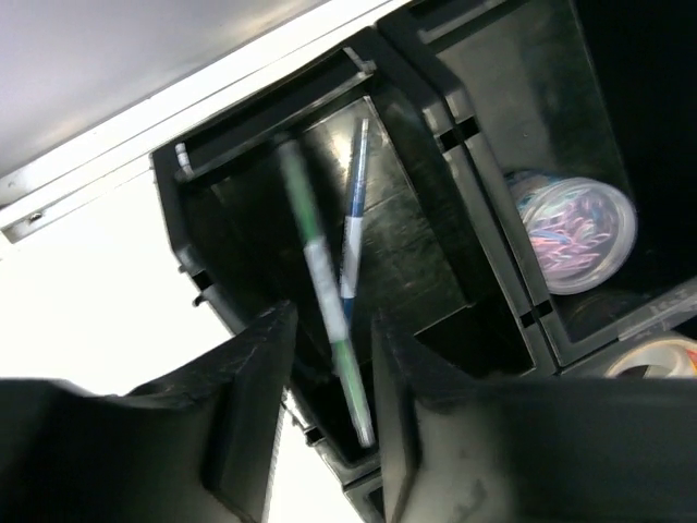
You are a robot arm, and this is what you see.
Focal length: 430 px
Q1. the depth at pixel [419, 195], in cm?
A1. That's 24.5 centimeters.

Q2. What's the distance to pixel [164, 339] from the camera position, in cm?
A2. Close to 25.7 centimeters.

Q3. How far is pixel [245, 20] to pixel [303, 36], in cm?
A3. My estimate is 3.9 centimeters.

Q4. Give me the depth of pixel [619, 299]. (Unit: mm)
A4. 211 millimeters.

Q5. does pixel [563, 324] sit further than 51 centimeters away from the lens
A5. no

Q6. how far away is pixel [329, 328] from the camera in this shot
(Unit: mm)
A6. Somewhere near 252 millimeters.

